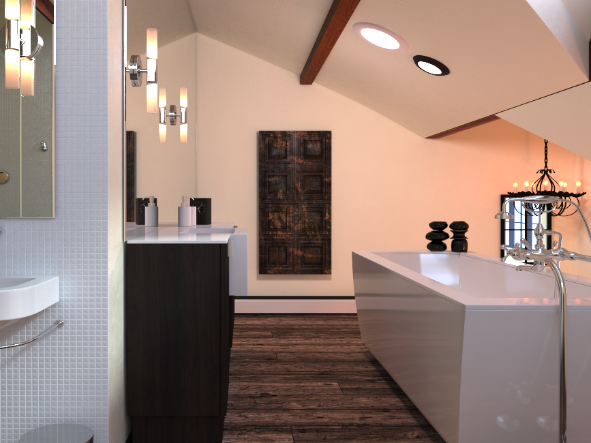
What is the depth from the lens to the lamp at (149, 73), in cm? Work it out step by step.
Opposite edges: (148, 28), (148, 112)
Real size parallel to the image plane: about 33.5 cm
Apparent size = 112 - 28 = 84 px
Focal length: about 600 px
Depth = focal length * real size / apparent size = 600 * 33.5 / 84 = 239.3 cm
